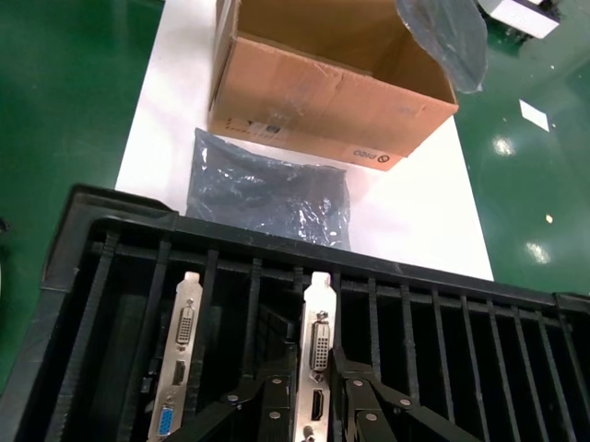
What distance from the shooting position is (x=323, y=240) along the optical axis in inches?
19.13

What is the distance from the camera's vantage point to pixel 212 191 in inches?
17.60

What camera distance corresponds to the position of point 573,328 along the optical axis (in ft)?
1.428

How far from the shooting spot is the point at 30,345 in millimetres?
213

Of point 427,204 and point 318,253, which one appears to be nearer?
point 318,253

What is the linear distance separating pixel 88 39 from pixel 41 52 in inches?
6.83

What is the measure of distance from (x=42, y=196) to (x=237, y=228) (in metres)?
1.046

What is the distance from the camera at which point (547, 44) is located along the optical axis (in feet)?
10.125

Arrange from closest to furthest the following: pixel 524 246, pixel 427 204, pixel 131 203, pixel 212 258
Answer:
pixel 131 203
pixel 212 258
pixel 427 204
pixel 524 246

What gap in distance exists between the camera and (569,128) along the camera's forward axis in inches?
101.17

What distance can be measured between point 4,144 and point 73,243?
114.4 cm

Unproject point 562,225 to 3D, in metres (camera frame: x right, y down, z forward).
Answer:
(1.515, 0.010, 2.036)

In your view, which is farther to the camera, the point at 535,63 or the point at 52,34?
the point at 535,63

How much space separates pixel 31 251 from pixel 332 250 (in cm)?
101.7

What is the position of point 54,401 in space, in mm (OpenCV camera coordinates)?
(-158, 116, 232)

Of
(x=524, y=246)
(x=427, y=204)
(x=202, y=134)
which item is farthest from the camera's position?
(x=524, y=246)

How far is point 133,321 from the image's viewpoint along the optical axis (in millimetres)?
354

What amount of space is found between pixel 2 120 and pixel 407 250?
4.159 feet

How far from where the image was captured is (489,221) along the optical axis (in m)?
1.792

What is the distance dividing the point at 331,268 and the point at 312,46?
48.1cm

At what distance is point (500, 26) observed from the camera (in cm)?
277.1

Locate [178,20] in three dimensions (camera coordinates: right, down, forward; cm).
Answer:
(-19.2, -32.9, 58.0)
